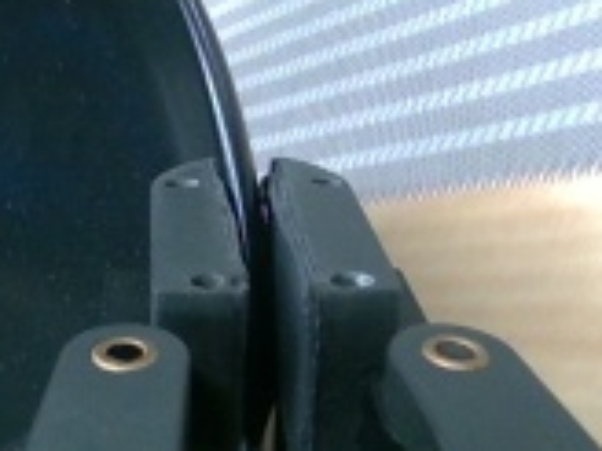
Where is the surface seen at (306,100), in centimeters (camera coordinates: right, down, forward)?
(0.1, -3.9, 25.0)

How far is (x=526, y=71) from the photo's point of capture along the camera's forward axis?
0.195 meters

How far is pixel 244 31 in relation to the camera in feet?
0.947

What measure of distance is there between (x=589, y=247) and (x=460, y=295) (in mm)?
30

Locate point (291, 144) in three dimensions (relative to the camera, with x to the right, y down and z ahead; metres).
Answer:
(-0.004, -0.025, 0.249)

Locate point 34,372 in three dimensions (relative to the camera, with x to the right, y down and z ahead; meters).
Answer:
(-0.060, 0.033, 0.175)

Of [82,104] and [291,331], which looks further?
[82,104]

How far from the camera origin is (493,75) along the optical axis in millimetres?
202

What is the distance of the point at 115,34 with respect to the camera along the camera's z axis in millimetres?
168

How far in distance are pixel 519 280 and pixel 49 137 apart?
11.2cm

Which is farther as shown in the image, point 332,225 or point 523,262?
point 523,262

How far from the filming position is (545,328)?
0.570ft

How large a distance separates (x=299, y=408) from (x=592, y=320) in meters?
0.103

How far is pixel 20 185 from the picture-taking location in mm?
193

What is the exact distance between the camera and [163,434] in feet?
0.200

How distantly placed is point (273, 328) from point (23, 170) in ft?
0.405

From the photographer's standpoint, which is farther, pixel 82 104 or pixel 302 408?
pixel 82 104

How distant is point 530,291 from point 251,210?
0.316 ft

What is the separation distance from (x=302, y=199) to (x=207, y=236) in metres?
0.013

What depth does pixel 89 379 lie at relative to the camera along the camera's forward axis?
0.066m

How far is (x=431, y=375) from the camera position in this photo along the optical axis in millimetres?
69
